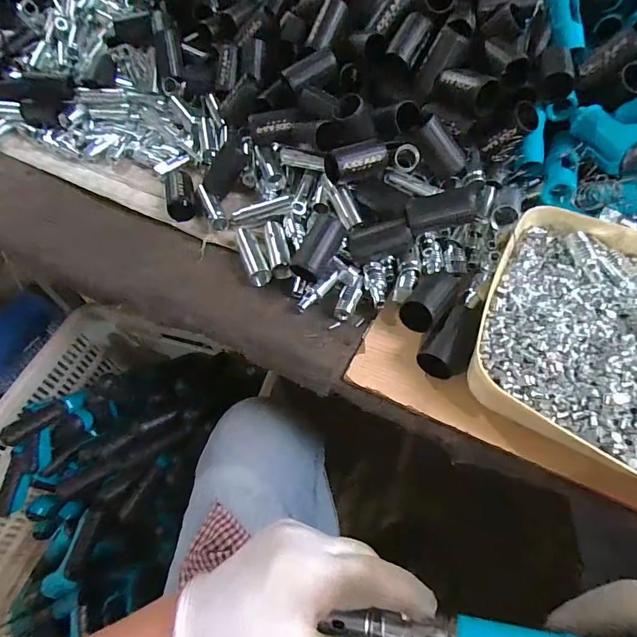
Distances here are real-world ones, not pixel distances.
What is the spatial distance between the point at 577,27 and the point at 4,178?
0.816 m

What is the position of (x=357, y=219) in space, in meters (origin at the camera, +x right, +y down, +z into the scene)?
(0.042, -0.107, 0.444)

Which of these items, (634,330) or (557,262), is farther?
(557,262)

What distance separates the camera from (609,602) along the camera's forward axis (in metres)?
0.208

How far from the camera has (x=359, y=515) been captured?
863 mm

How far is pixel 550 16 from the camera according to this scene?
1.524ft

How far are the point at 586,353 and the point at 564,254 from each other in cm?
11.8

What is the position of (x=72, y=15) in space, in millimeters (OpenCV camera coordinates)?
(-445, -549, 747)

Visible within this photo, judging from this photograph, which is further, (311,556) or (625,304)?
(625,304)

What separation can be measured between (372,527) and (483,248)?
0.660 metres

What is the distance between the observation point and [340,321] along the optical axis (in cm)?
40.3

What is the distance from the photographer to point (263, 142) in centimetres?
50.0

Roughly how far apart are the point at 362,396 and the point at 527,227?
24.0 centimetres

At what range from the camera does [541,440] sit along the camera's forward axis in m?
0.330

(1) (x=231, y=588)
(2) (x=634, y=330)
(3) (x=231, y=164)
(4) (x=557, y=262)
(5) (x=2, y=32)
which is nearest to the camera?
(1) (x=231, y=588)

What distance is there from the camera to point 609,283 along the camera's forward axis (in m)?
0.378

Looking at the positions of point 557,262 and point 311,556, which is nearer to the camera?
point 311,556

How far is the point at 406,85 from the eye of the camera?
0.471m

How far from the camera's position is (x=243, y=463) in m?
0.458

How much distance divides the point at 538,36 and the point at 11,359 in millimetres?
1256

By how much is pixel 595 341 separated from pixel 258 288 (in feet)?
1.016

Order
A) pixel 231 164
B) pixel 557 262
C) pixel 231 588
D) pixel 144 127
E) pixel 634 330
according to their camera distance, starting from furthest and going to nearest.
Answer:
pixel 144 127
pixel 231 164
pixel 557 262
pixel 634 330
pixel 231 588

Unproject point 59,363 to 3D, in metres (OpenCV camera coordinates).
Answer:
(-0.471, 0.083, 0.751)
